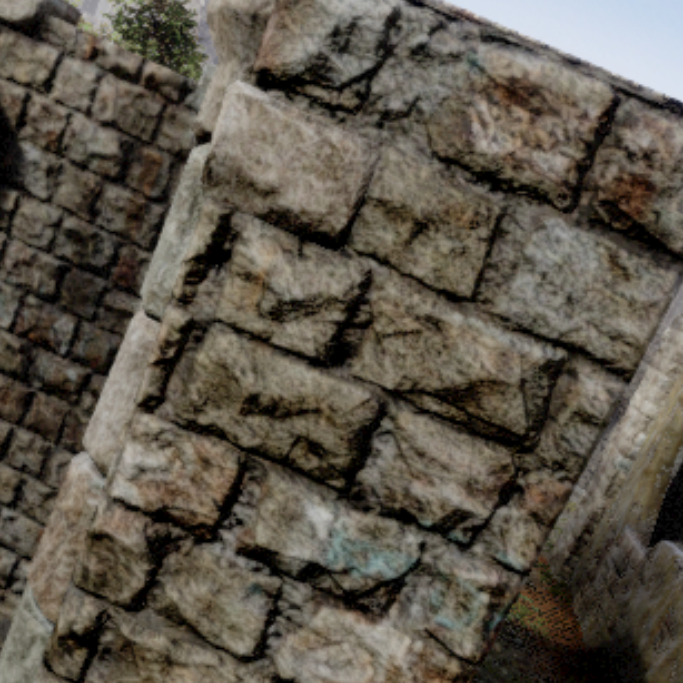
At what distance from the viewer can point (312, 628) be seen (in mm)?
2181

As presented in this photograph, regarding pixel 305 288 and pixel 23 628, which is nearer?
pixel 305 288

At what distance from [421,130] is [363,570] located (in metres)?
1.29

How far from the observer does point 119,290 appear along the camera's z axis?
7.33m

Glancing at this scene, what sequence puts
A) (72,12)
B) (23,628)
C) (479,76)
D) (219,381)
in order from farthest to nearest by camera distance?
(72,12), (23,628), (219,381), (479,76)

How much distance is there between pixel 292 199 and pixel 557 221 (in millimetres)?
717

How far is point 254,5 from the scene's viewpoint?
2.22 metres

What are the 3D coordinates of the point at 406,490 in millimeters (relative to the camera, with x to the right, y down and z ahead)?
(190, 444, 2089)

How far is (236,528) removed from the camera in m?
2.16

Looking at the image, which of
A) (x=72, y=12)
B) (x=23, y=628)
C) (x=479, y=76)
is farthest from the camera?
(x=72, y=12)

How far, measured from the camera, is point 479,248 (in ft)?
6.48

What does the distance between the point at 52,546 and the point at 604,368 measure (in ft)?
6.81

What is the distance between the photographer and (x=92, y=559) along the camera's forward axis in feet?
7.27

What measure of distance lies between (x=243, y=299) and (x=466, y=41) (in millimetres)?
905

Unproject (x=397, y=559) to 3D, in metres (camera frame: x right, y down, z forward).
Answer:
(0.17, 0.66, 2.12)

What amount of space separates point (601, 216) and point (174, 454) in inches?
54.8

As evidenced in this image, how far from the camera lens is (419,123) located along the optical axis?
6.37 ft

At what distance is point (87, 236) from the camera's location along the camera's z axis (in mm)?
7281

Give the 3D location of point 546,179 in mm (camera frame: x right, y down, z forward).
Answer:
(543, -428, 1933)

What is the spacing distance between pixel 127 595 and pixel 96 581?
11 cm

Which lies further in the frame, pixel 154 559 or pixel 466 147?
pixel 154 559

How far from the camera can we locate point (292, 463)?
211cm

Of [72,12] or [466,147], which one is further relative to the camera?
[72,12]
